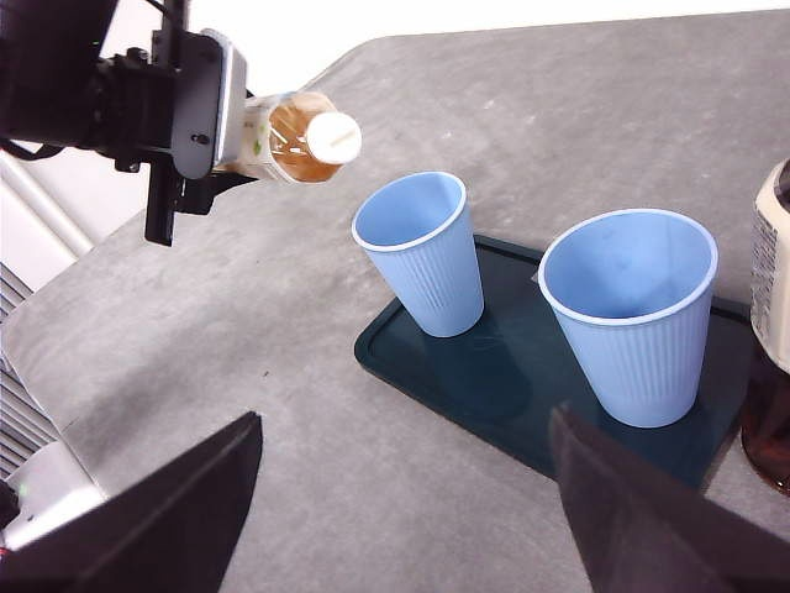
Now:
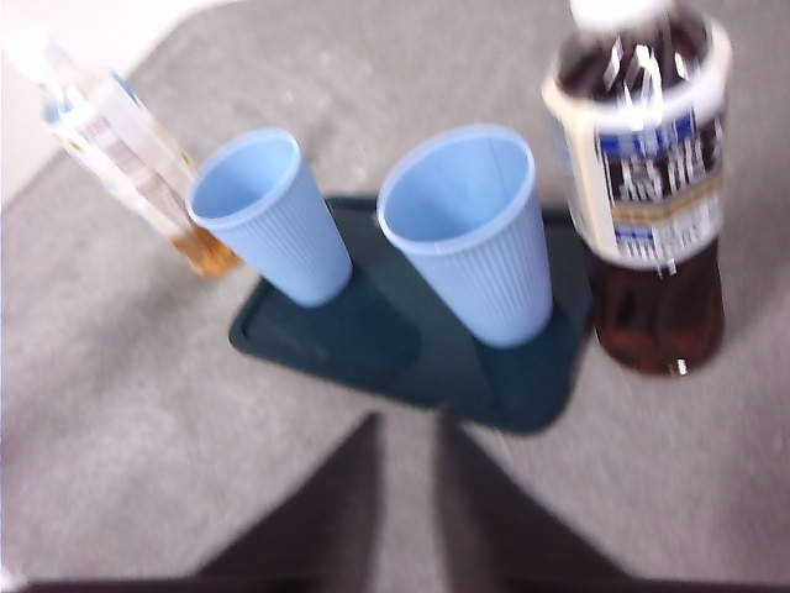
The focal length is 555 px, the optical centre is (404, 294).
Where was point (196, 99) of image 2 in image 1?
[360, 122]
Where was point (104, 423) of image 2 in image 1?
[227, 400]
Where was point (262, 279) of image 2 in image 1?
[396, 302]
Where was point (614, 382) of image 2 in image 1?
[751, 494]
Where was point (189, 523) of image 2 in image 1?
[288, 516]
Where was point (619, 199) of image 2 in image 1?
out of view
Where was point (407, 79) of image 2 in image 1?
[570, 138]
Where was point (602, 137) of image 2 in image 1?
out of view
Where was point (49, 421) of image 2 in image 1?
[179, 387]
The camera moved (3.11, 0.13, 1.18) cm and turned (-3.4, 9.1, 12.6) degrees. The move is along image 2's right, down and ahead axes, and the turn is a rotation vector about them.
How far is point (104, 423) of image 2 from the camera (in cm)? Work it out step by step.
Same point in image 1: (227, 400)
Lens distortion: small
Without the rotation = (227, 400) rotated by (3.4, -9.1, -12.6) degrees = (153, 420)
Shift in x = 153 - 104 = 49 px
Pixels from centre = 153 - 404 = -251 px
Depth = (focal length * move right - pixels from centre * move ahead) / shift = (555 * 3.11 - (-251) * 1.18) / 49 = (1726.05 - (-296.18)) / 49 = 2022.23 / 49 = 41.3 cm
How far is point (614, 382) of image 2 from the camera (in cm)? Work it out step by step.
Same point in image 1: (751, 494)
Lens distortion: small
Without the rotation = (751, 494) rotated by (3.4, -9.1, -12.6) degrees = (663, 380)
Shift in x = 663 - 614 = 49 px
Pixels from centre = 663 - 404 = 259 px
Depth = (focal length * move right - pixels from centre * move ahead) / shift = (555 * 3.11 - 259 * 1.18) / 49 = (1726.05 - 305.62) / 49 = 1420.43 / 49 = 29.0 cm
